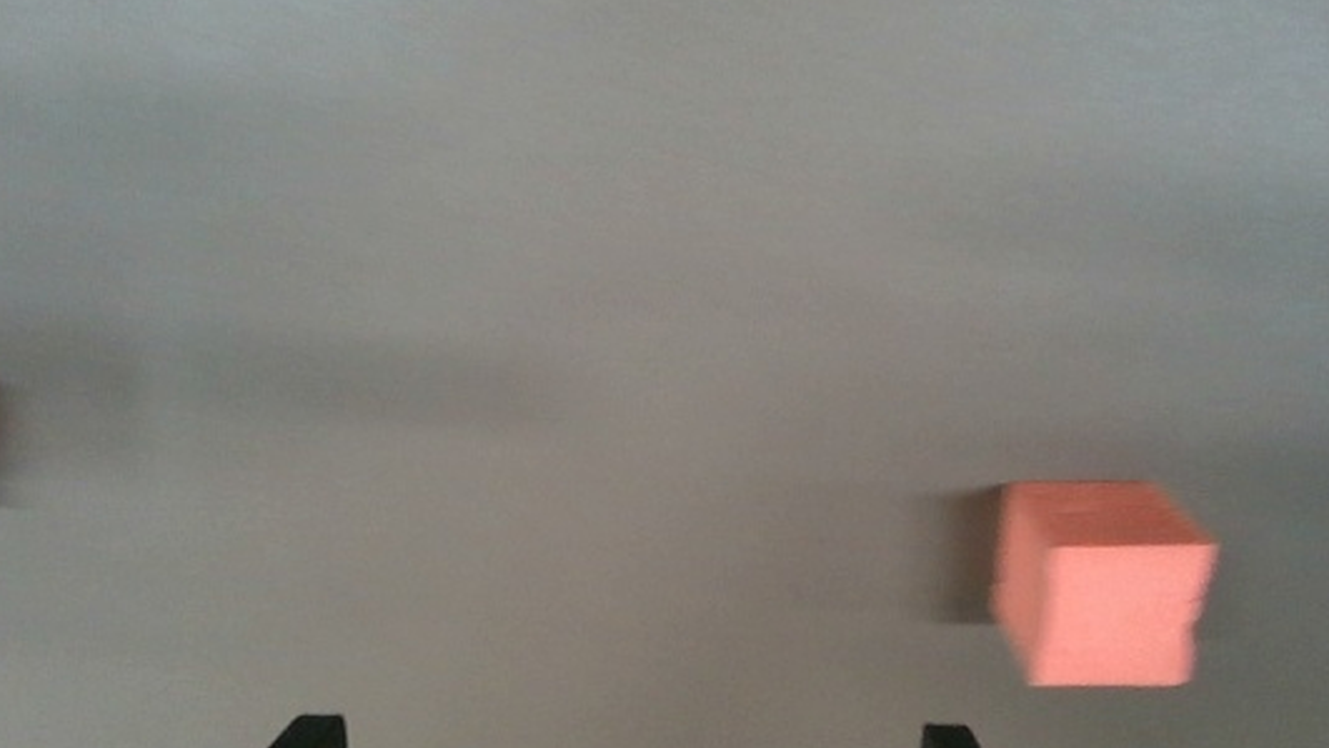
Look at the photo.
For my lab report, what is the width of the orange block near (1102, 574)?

8.3 centimeters.

